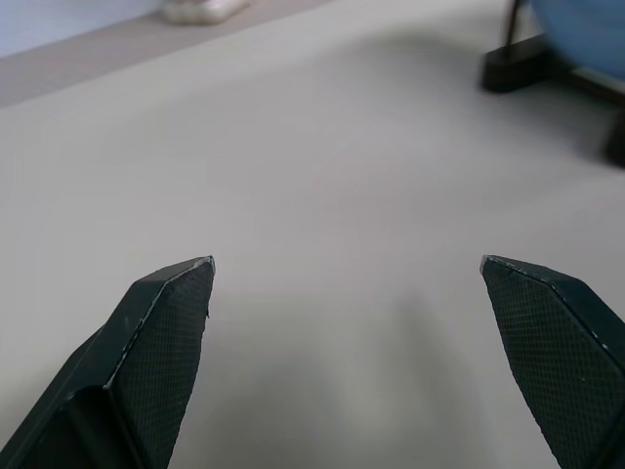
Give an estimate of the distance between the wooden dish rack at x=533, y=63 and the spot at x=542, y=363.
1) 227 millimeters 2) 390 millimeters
1
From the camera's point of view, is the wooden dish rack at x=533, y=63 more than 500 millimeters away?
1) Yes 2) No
2
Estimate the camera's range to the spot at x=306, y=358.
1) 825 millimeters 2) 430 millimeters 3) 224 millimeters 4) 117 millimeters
4
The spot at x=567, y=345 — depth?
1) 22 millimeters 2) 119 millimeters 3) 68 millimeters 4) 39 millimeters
3
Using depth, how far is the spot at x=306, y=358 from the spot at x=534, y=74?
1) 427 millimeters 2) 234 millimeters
2
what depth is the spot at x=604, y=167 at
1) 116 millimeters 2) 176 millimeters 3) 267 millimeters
2
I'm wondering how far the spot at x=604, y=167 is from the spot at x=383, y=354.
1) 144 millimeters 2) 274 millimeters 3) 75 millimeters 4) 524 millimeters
1
